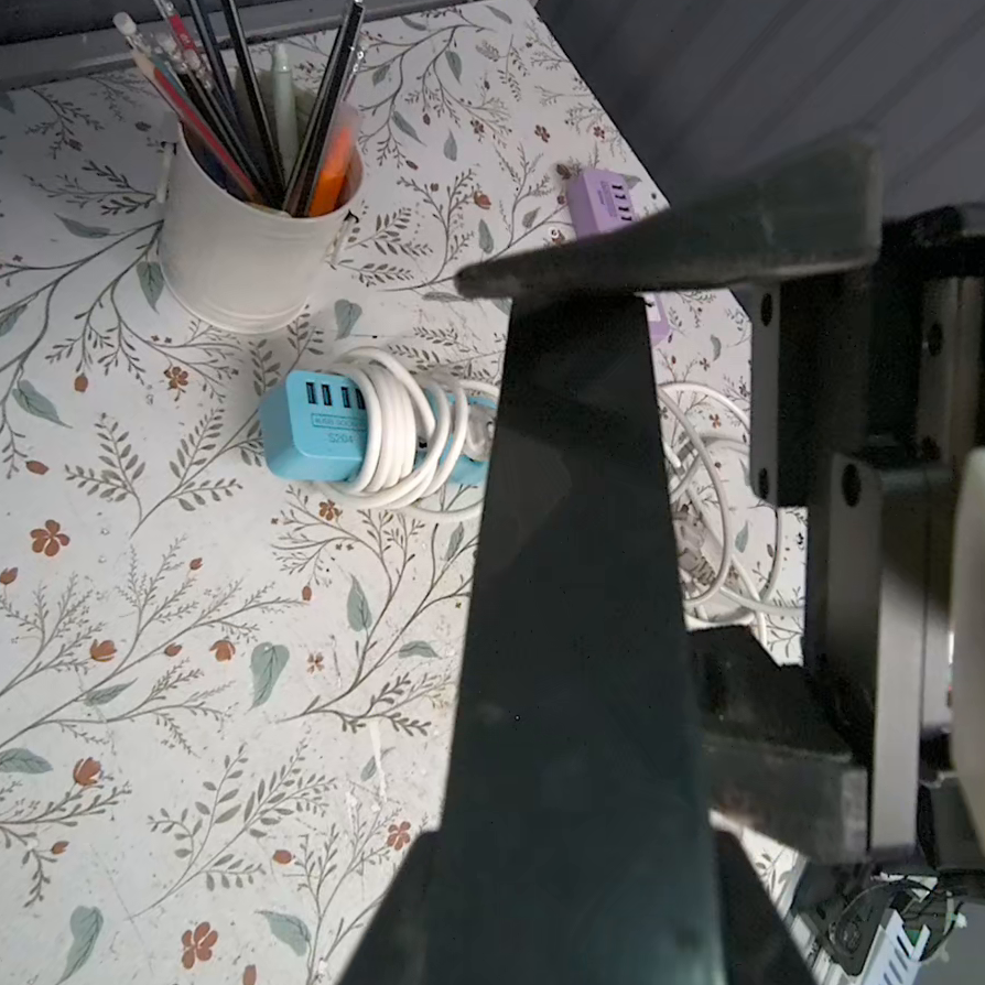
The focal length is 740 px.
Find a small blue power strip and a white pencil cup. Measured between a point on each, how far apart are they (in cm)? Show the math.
Small blue power strip: at (316, 425), depth ≈ 40.3 cm
White pencil cup: at (242, 260), depth ≈ 40.6 cm
Difference across the image ≈ 9.4 cm
Depth difference = 40.6 - 40.3 = 0.3 cm
Distance = sqrt(difference across the image^2 + depth difference^2) = sqrt(9.4^2 + 0.3^2) = 9.4 cm
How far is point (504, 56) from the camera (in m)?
0.693
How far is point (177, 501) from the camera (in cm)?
41.4
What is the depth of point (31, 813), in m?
0.337
